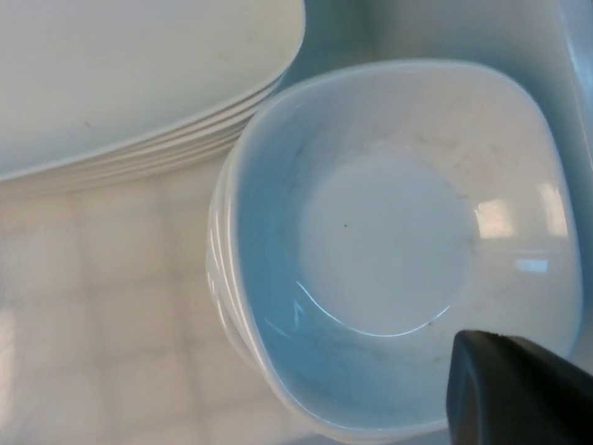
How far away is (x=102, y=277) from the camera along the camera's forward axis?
29.9 cm

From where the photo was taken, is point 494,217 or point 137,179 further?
point 137,179

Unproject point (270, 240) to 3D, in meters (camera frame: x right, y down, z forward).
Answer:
(-0.009, 0.006, 0.195)

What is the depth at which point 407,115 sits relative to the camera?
211 millimetres

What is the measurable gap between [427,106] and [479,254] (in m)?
0.064

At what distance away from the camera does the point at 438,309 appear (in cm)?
21.7

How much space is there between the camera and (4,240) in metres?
0.292

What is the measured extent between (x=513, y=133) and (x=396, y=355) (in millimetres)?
93

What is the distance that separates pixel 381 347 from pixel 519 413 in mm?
123

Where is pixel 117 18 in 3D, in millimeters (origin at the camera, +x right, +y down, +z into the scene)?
(-83, -94, 260)

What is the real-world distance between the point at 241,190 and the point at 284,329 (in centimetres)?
5.0

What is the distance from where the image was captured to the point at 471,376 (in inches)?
3.90

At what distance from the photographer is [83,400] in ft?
0.960

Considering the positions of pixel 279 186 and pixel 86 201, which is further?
pixel 86 201

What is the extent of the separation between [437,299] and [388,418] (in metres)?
0.051

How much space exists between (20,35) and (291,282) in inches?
6.73

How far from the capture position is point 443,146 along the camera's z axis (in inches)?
8.66

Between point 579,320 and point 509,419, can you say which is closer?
point 509,419

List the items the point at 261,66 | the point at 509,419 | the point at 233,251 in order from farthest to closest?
1. the point at 261,66
2. the point at 233,251
3. the point at 509,419

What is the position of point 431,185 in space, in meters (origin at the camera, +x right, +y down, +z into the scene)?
(0.054, -0.015, 0.226)

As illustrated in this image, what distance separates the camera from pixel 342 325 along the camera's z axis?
20.9 centimetres

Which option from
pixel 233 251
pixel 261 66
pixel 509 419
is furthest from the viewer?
pixel 261 66

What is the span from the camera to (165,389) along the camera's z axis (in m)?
0.300
